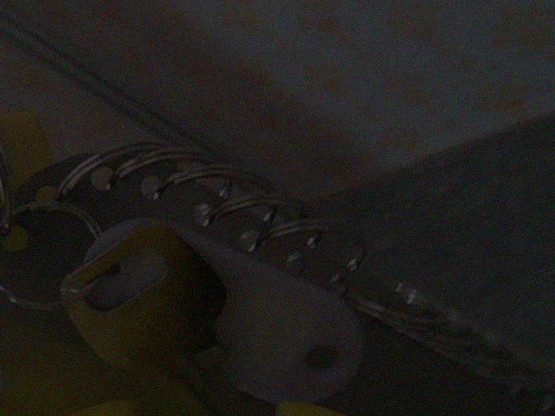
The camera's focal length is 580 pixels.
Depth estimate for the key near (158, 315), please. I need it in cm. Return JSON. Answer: {"answer_cm": 9.5}
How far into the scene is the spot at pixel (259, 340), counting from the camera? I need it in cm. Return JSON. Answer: {"answer_cm": 10.1}
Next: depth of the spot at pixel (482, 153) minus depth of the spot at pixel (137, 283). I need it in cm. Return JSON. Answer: {"answer_cm": 55.1}
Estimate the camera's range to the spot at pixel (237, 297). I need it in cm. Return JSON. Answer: {"answer_cm": 9.8}
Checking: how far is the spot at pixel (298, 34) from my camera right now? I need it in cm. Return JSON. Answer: {"answer_cm": 63.0}
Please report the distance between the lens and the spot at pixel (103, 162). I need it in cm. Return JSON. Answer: {"answer_cm": 9.4}
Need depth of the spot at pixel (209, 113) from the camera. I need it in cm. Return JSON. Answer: {"answer_cm": 83.4}
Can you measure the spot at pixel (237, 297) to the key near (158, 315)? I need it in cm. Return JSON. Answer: {"answer_cm": 1.3}
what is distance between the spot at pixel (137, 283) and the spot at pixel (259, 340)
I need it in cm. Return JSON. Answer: {"answer_cm": 2.4}
